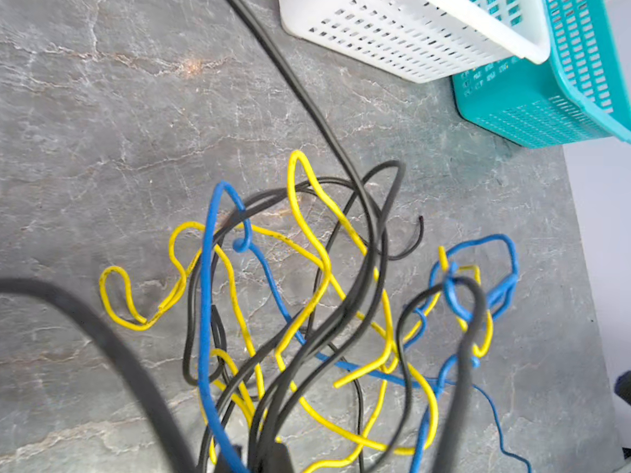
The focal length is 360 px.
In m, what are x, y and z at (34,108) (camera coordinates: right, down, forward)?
(-0.146, -0.063, 0.170)

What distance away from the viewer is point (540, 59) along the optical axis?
36.2cm

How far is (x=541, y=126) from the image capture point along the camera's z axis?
0.51m

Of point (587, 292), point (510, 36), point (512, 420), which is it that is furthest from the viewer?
point (587, 292)

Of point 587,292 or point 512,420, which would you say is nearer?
point 512,420

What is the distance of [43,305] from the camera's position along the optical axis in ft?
0.50

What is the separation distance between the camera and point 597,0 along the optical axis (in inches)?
23.60

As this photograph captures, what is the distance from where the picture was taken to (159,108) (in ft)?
0.72

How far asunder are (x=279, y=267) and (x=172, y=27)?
0.17 m

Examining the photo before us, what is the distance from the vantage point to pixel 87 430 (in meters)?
0.15

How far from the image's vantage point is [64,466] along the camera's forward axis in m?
0.14

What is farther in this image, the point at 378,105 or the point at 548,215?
the point at 548,215

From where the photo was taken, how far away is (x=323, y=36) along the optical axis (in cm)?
31.3

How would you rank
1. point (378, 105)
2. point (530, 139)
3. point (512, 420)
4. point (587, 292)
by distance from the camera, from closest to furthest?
point (378, 105) < point (512, 420) < point (530, 139) < point (587, 292)

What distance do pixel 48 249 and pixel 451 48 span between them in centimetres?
34.2

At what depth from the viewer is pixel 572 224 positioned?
2.229 ft

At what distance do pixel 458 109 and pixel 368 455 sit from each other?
1.263 ft

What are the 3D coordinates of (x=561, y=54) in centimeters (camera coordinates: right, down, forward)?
(33.7, -23.8, 61.4)

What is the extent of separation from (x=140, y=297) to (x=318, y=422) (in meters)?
0.14

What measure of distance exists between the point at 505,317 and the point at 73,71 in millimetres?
469

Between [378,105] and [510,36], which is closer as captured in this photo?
[510,36]

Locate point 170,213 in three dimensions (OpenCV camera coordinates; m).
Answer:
(-0.087, -0.013, 0.209)

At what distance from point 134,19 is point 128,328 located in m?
0.18
